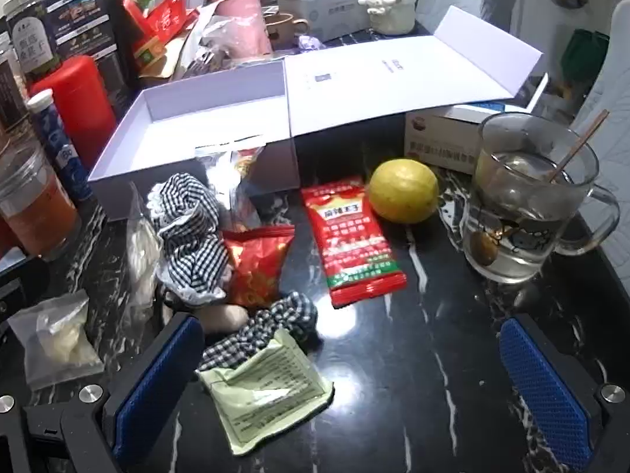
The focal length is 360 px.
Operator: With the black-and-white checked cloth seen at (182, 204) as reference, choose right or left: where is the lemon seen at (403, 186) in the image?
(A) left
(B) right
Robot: (B)
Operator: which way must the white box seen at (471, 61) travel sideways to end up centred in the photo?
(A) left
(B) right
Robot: (A)
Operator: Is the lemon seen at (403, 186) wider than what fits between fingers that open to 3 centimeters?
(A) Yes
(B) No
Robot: (A)
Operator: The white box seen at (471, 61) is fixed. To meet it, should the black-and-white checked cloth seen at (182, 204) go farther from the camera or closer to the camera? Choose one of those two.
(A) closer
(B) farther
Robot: (B)
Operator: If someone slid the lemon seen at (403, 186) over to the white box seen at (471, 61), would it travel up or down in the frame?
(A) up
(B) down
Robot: (A)
